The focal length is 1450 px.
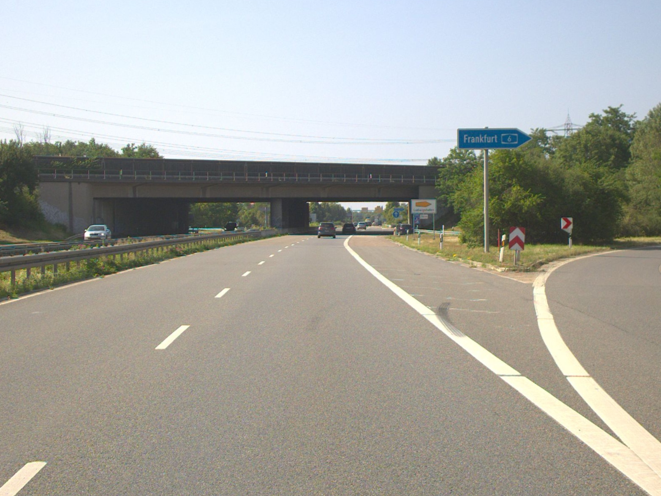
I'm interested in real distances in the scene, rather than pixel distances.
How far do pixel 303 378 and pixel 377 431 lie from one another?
3512 mm

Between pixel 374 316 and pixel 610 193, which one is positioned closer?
pixel 374 316

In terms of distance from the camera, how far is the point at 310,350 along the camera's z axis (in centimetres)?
1699

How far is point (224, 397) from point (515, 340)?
23.4 feet

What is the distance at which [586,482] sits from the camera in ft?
28.2

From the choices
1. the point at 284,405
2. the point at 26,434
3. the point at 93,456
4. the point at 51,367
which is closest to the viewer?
the point at 93,456

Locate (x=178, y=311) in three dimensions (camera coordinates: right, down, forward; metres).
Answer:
(-2.49, 1.03, 23.64)

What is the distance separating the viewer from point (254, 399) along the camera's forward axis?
12.2 meters

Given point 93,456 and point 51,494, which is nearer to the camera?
point 51,494

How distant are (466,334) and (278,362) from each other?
14.9ft

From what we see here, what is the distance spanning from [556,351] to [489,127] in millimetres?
50177

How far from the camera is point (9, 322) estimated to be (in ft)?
68.5

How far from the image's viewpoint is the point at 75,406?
1178 centimetres

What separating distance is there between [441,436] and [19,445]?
2.95 m

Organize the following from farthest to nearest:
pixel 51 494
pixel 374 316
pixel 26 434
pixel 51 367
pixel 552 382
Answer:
pixel 374 316, pixel 51 367, pixel 552 382, pixel 26 434, pixel 51 494

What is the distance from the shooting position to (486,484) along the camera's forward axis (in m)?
8.47

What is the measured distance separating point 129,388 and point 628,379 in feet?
16.0

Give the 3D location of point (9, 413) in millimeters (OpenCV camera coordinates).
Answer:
(-2533, 1296, 11374)

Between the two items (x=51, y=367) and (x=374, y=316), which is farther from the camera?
(x=374, y=316)

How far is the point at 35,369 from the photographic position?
48.0 feet

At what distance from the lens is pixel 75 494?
8139 mm

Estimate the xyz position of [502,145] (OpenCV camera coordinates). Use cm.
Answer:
(791, -466, 6664)

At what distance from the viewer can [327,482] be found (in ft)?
27.7
